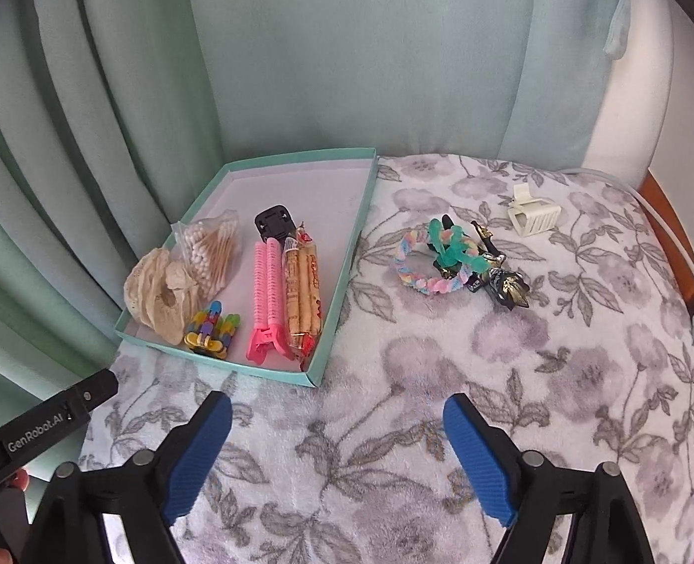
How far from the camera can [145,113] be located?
0.256 meters

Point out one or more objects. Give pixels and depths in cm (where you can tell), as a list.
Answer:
- multicoloured block toy (212, 331): 22.7 cm
- pink hair clip (267, 298): 24.0 cm
- wrapped biscuit pack (304, 293): 21.2 cm
- cream lace scrunchie (158, 293)
- pale green curtain (329, 59): 29.1 cm
- shallow teal tray (339, 279)

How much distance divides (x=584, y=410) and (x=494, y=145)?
33.0 centimetres

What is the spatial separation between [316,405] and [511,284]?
172mm

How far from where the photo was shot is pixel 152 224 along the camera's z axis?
0.321 metres

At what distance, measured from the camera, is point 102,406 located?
229 mm

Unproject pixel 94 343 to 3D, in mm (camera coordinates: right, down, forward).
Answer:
(-312, 68, 278)

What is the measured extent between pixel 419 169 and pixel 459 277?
19.7 centimetres

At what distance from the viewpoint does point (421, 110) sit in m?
0.330

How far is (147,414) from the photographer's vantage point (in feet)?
0.718

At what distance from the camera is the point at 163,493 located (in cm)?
5.2

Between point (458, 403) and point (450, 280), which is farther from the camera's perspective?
point (450, 280)

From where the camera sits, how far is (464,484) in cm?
15.4

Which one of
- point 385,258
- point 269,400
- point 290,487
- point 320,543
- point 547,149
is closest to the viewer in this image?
point 320,543

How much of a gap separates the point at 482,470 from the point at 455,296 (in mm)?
188

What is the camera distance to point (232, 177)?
0.435 metres

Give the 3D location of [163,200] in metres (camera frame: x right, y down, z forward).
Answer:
(-0.240, -0.114, 0.343)

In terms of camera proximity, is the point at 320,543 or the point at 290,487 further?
the point at 290,487
